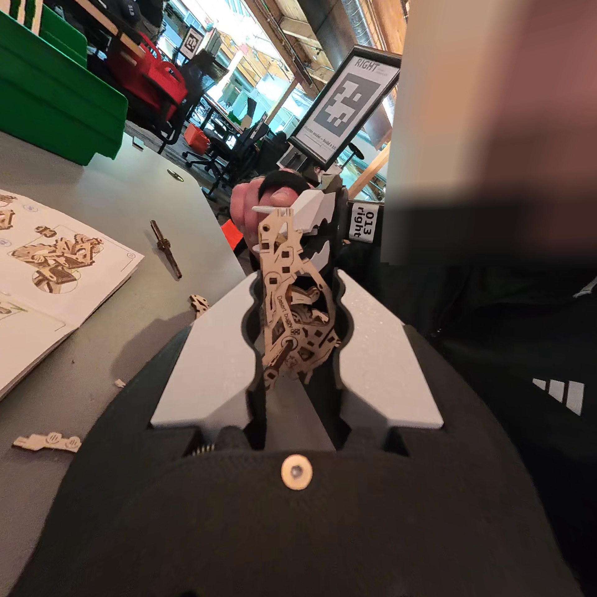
Which is further into the scene, the spot at pixel (25, 524) or the spot at pixel (196, 227)?

In this photo, of the spot at pixel (25, 524) and the spot at pixel (196, 227), the more distant one is the spot at pixel (196, 227).

Which is further into the scene, the spot at pixel (15, 230) or the spot at pixel (252, 135)?

In this photo, of the spot at pixel (15, 230) and the spot at pixel (252, 135), the more distant one is the spot at pixel (252, 135).

Which is further into the scene, the spot at pixel (349, 321) or the spot at pixel (553, 344)?

In this photo, of the spot at pixel (349, 321) and the spot at pixel (553, 344), the more distant one is the spot at pixel (553, 344).

dist the spot at pixel (25, 524) to the spot at pixel (252, 135)? (Unit: mm)

Measured point to point, the spot at pixel (25, 524) and the spot at pixel (252, 135) are 3336 millimeters apart.

how far away is the spot at pixel (40, 478) from the camera in this shot
(Unit: mm)

The spot at pixel (40, 478) appears at a camera distance of 114 millimeters.

